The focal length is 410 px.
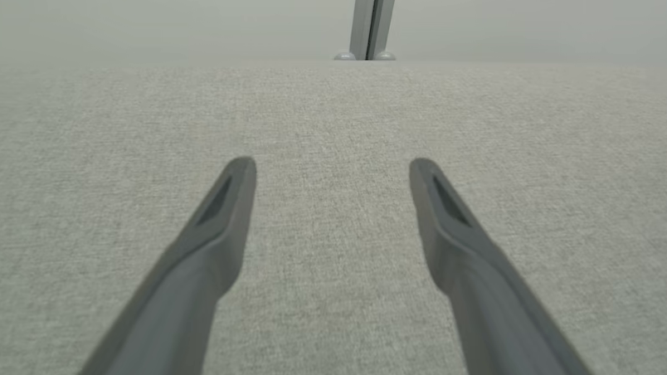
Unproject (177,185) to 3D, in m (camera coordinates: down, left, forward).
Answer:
(-0.001, 0.079, 0.210)

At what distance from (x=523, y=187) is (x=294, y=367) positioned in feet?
0.515

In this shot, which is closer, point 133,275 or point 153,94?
point 133,275

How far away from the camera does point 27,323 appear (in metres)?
0.155

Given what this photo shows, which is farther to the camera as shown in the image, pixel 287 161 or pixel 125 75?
pixel 125 75

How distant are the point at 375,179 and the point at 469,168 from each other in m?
0.059

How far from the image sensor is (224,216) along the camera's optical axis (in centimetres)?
8.6

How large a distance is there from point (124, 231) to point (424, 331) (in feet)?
0.449

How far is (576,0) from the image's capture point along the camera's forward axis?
0.649 metres

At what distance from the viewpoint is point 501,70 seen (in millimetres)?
360

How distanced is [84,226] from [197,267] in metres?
0.142

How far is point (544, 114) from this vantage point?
29.6cm

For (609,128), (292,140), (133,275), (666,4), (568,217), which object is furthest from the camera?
(666,4)

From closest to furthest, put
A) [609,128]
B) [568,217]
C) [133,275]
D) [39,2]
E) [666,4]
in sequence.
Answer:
[133,275], [568,217], [609,128], [39,2], [666,4]

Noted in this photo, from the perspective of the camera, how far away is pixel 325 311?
0.166 meters

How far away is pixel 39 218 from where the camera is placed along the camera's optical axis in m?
0.190

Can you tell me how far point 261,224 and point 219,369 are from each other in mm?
66

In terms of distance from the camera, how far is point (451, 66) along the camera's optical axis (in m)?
0.358

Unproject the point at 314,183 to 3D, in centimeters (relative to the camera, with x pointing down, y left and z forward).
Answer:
(-0.2, 1.0, 21.8)

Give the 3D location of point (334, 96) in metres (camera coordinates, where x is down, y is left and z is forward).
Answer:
(-0.067, -0.001, 0.293)

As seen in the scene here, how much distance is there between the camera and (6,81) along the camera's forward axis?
29.0 cm

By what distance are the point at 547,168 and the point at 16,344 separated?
10.59 inches
